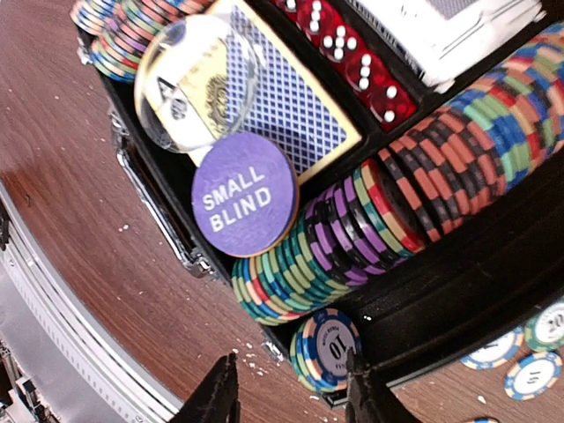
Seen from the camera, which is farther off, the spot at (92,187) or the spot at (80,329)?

spot at (80,329)

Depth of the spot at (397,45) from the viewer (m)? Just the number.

0.096

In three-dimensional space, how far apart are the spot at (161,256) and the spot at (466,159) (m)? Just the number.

0.181

